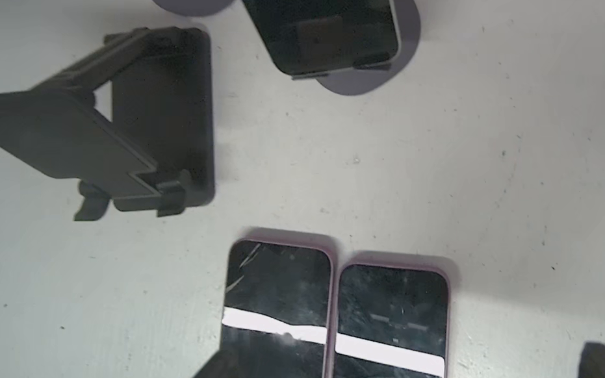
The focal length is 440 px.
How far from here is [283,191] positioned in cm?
30.1

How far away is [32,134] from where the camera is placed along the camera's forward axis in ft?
0.839

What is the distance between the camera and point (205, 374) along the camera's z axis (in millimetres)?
95

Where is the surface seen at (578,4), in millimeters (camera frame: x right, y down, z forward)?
(173, -108, 235)

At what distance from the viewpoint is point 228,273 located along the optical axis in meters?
0.305

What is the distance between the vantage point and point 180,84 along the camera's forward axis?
31.7cm

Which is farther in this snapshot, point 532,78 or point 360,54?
point 532,78

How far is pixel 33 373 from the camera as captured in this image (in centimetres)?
36.0

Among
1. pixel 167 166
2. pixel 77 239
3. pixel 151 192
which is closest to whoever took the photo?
pixel 151 192

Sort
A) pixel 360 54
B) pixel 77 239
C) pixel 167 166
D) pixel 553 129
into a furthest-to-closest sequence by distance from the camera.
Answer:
pixel 77 239 → pixel 167 166 → pixel 553 129 → pixel 360 54

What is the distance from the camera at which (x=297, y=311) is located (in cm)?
29.1

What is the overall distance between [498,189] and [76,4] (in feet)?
1.071

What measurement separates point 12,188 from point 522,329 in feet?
1.185

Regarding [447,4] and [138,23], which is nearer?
[447,4]

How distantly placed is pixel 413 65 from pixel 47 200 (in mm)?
274

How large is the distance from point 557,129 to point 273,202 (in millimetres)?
187

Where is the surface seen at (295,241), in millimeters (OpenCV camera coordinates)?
(-1, 31, 298)

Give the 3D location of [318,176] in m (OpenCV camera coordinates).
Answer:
(0.013, -0.008, 0.293)

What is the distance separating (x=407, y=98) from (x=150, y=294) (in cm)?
21.3

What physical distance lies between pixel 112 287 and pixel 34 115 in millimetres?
138

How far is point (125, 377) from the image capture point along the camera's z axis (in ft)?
1.109

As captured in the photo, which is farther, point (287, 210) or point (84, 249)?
point (84, 249)

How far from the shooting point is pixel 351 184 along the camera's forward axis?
0.286 metres
